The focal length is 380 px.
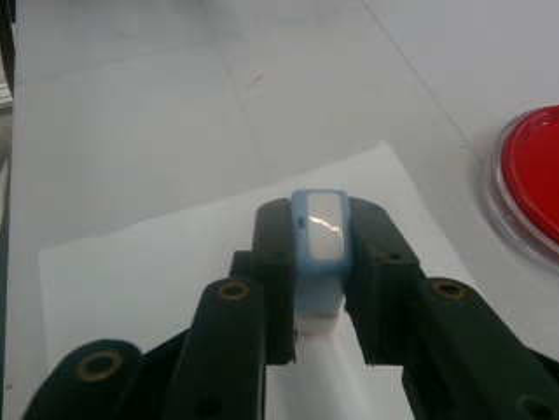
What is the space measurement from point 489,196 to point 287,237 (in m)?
0.119

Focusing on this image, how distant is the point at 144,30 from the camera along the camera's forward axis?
0.215m

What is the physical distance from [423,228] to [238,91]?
11.0cm

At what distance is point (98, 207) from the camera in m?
0.158

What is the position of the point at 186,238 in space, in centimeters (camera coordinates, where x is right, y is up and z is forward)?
(-3.7, -1.1, 15.0)

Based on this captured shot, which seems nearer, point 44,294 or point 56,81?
point 44,294

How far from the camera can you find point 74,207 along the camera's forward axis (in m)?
0.159

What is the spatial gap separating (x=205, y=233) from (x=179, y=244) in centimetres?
1.1

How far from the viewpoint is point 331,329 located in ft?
0.423

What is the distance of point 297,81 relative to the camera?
0.634 ft

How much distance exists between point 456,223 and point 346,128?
64 millimetres

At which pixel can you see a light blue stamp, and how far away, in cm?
[320, 254], 7.7 cm

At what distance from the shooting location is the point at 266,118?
18.1 cm

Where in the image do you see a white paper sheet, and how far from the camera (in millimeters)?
[151,272], 144 millimeters

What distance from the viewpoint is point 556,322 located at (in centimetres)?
13.2

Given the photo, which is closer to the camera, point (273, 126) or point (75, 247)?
point (75, 247)

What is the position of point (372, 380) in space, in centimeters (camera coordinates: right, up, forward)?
(3.1, -5.6, 12.4)

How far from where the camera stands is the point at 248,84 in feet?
0.631

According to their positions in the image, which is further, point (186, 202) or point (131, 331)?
point (186, 202)
